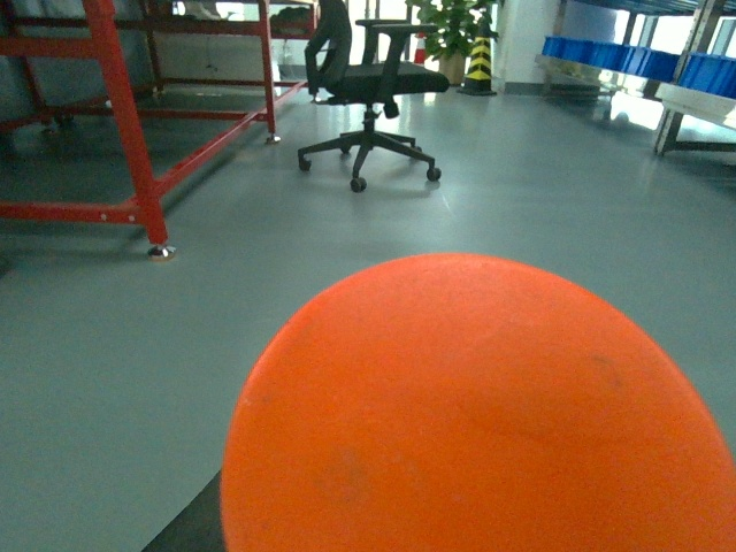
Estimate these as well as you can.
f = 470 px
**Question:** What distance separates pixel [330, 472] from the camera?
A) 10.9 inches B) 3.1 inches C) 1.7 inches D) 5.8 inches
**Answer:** B)

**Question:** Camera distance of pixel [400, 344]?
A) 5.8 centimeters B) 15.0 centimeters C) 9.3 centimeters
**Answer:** C)

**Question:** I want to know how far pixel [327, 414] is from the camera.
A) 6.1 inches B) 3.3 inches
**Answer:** B)

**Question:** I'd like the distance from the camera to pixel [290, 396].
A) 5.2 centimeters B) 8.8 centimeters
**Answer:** B)

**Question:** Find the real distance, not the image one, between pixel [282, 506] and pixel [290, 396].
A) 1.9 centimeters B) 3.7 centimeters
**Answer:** A)

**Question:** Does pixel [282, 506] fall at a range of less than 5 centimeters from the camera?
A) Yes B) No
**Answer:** B)

